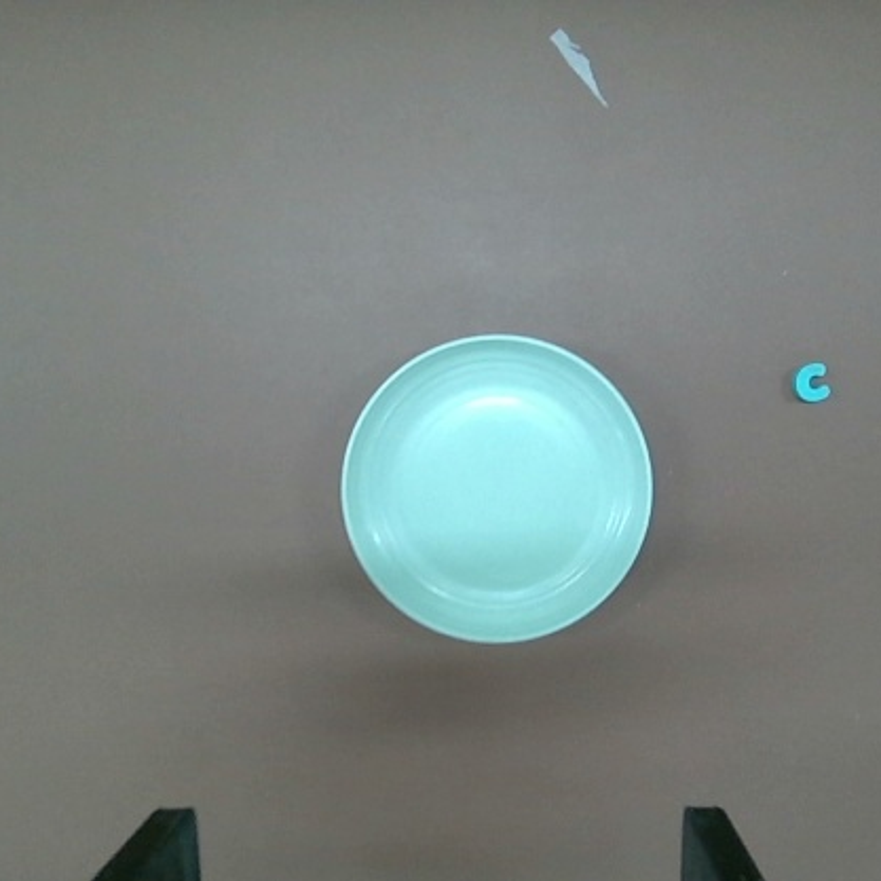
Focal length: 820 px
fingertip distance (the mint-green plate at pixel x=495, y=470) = 0.39 metres
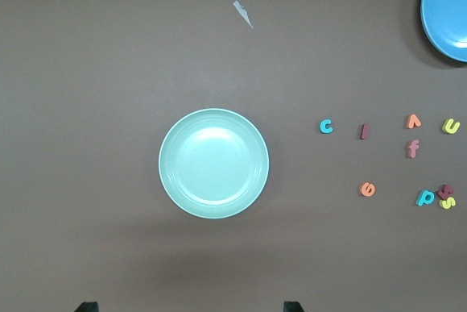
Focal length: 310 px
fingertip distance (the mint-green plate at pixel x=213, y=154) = 0.43 metres
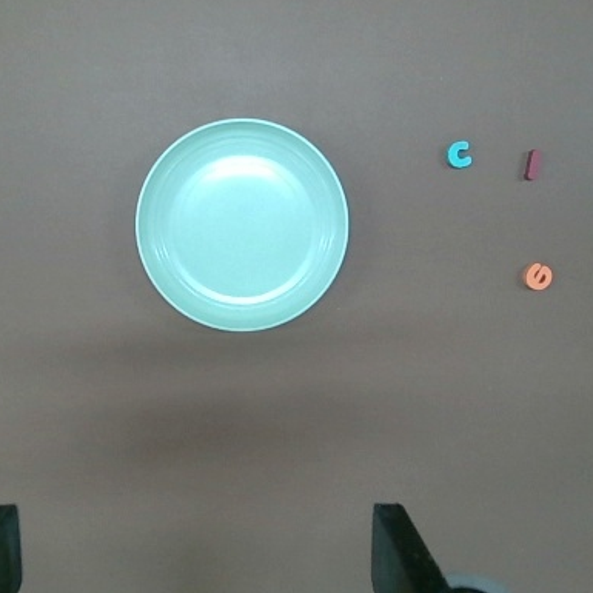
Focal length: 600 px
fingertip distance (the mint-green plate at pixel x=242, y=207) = 0.43 metres
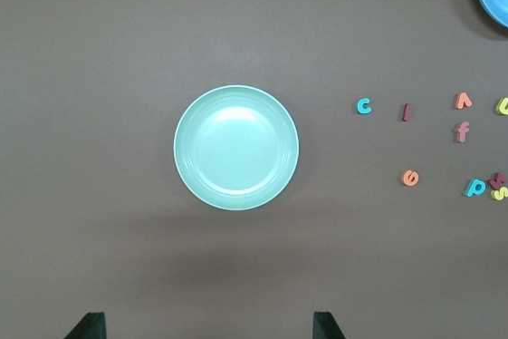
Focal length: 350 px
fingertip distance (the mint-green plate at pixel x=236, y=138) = 0.43 metres
